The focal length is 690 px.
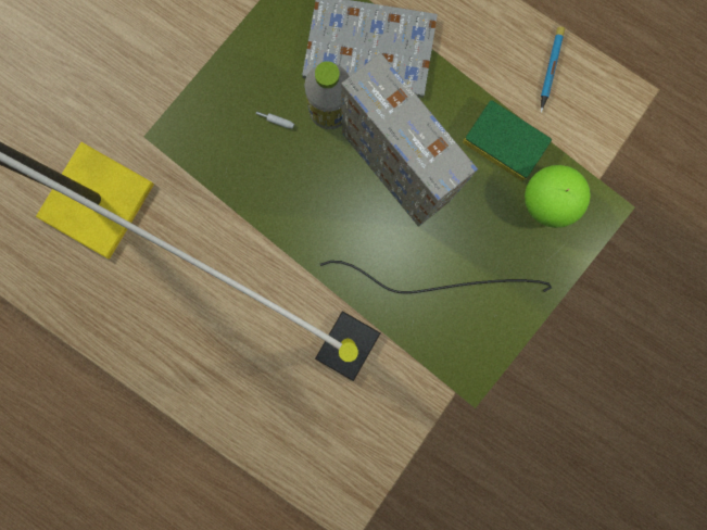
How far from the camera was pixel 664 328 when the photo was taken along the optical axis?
178.2 centimetres

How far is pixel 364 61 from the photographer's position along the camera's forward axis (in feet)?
3.203

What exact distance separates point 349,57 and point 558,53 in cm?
29.6

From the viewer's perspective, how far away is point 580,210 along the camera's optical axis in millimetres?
908

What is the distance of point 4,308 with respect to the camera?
1767mm

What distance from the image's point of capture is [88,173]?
95.7 centimetres

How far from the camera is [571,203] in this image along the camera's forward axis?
899mm

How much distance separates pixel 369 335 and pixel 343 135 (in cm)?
28.2

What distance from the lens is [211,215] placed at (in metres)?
0.969

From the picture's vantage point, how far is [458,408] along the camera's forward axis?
1759mm

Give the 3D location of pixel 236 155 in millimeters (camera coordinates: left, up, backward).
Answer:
(166, 154, -975)

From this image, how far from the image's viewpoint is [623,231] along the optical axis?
1802 mm

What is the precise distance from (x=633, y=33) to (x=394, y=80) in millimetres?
1342

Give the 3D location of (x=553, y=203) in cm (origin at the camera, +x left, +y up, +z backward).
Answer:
(-25.8, 7.9, -90.1)

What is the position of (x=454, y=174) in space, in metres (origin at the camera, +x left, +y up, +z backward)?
(-0.111, 0.099, -0.764)

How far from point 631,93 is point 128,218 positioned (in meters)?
0.728

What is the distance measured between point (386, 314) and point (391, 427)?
6.07 inches

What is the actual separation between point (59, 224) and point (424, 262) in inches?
20.05
